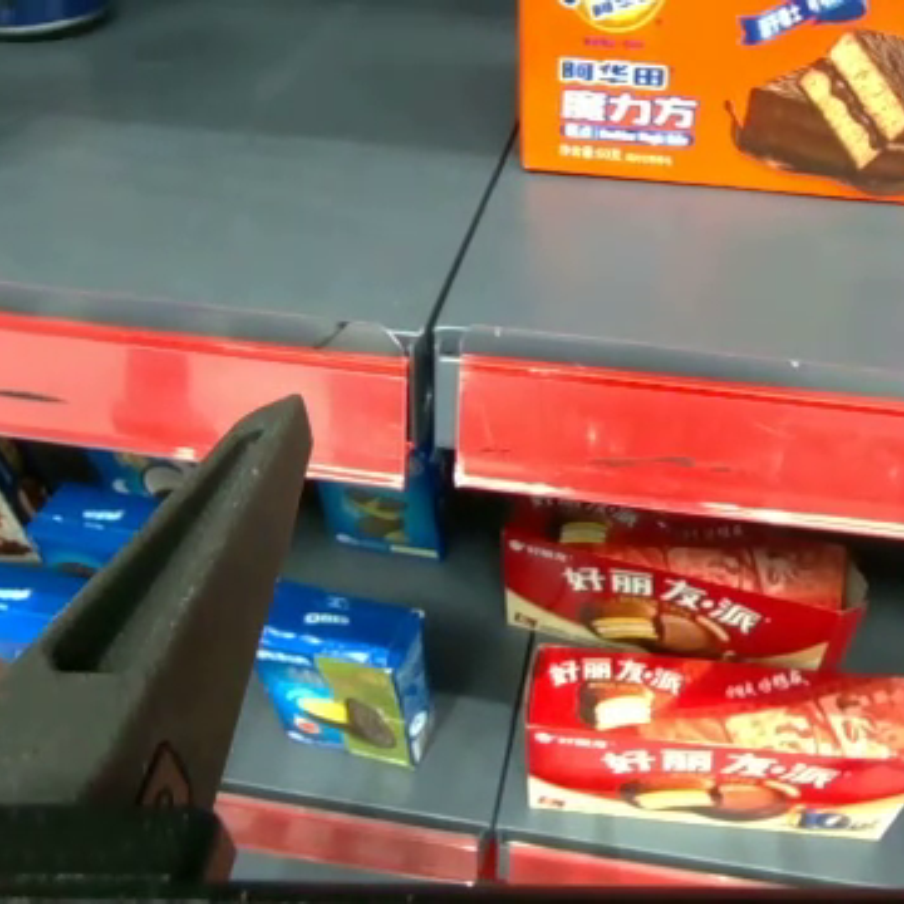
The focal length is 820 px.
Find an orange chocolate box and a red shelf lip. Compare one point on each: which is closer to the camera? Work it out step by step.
Orange chocolate box: at (671, 586), depth ≈ 50.4 cm
Red shelf lip: at (41, 377), depth ≈ 23.3 cm
Comparison: 23.3 < 50.4
Closer to the camera: red shelf lip
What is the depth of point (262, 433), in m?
0.109
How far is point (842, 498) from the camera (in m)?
0.211
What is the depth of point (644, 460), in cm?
21.4
